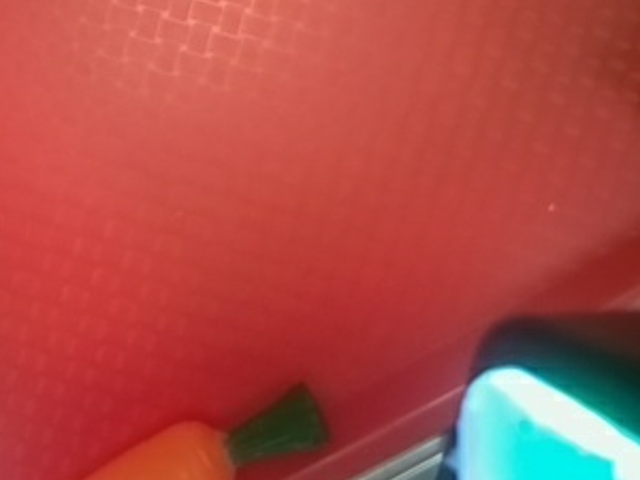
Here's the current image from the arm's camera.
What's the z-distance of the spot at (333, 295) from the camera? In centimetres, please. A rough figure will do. 23
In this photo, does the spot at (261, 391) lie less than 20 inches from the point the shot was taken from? yes
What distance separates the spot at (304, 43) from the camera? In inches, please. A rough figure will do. 9
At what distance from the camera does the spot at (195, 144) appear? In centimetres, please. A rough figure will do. 22
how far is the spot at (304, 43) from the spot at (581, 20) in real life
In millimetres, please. 90
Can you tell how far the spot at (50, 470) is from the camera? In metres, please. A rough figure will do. 0.23
